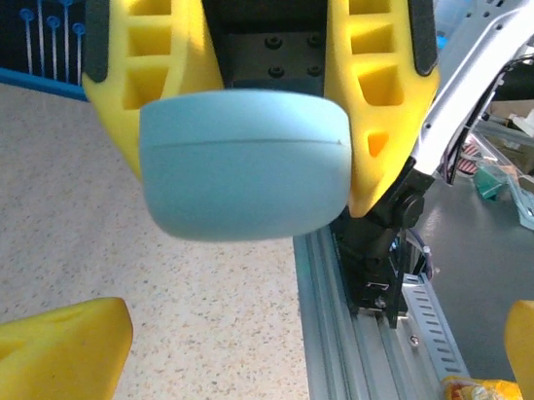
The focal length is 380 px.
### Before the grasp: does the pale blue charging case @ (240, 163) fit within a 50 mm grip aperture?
Yep

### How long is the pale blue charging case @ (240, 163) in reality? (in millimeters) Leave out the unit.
38

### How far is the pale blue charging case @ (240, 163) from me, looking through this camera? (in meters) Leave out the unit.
0.06

